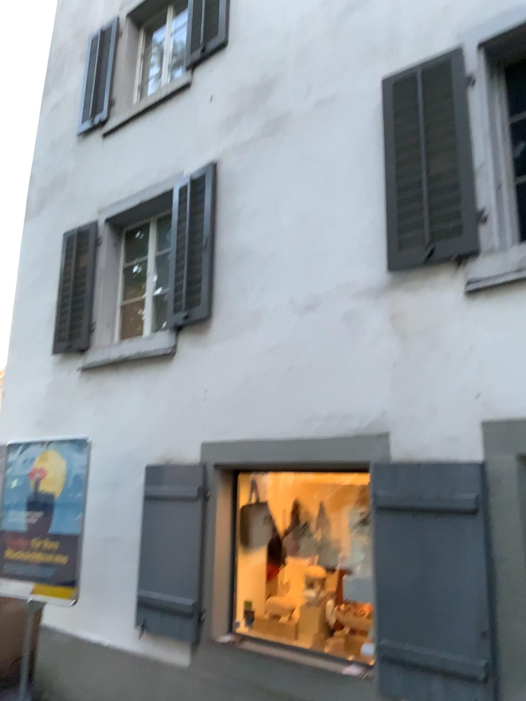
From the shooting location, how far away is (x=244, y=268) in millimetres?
4605

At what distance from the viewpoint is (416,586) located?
3098 mm

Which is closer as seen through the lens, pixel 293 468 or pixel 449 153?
pixel 449 153

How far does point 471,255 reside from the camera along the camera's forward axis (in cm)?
338

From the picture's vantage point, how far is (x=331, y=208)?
4.13 m

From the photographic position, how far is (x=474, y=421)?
123 inches

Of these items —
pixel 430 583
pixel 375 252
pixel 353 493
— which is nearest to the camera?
pixel 430 583

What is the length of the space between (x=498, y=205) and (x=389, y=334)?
39.6 inches

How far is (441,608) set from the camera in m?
2.98

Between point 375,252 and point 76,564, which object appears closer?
point 375,252

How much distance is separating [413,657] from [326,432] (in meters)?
1.33

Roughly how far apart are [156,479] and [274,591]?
4.06 ft

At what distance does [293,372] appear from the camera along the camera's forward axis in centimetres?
404

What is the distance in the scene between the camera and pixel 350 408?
3666 mm

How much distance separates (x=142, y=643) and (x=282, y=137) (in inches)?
158

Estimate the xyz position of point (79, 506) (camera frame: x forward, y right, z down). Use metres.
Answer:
(4.65, -1.45, 1.30)

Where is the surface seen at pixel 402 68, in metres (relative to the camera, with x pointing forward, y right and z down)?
(3.95, 0.95, -1.85)

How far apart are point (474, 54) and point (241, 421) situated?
285 centimetres

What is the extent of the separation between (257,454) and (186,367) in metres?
1.07

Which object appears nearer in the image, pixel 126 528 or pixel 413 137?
pixel 413 137

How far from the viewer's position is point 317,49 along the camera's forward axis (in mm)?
4547

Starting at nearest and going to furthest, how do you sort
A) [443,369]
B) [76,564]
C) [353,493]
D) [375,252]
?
[443,369]
[375,252]
[353,493]
[76,564]

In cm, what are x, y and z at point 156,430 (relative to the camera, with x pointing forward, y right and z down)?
(482, -87, 71)
